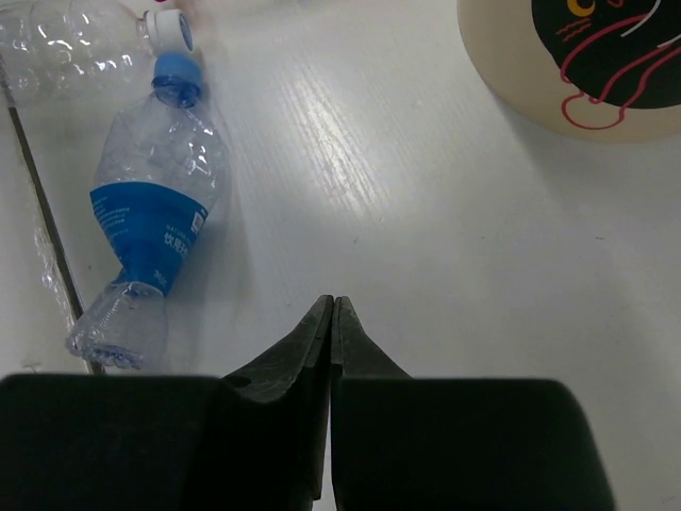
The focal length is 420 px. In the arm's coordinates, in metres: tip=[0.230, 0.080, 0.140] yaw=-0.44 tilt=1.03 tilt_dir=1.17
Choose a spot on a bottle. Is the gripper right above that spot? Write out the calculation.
Bottle: at (164, 164)
Going straight down, the gripper lands at: (353, 312)
Offset right in the picture: about -0.123 m
Offset up in the picture: about 0.095 m
Picture right, in the arm's axes = (cos(yaw), sin(yaw)) = (cos(-0.44), sin(-0.44)) = (0.905, -0.426)
Picture up, in the arm's axes = (-sin(yaw), cos(yaw)) = (0.426, 0.905)
Move = offset right * picture right + offset up * picture up = -0.123 * (0.905, -0.426) + 0.095 * (0.426, 0.905) = (-0.071, 0.138) m
Goal = tip + move = (0.230, 0.080) + (-0.071, 0.138) = (0.159, 0.218) m
Distance to move = sqrt((-0.071)^2 + 0.138^2) = 0.155 m
Lined up (within 0.02 m)? 0.155 >= 0.02, so no
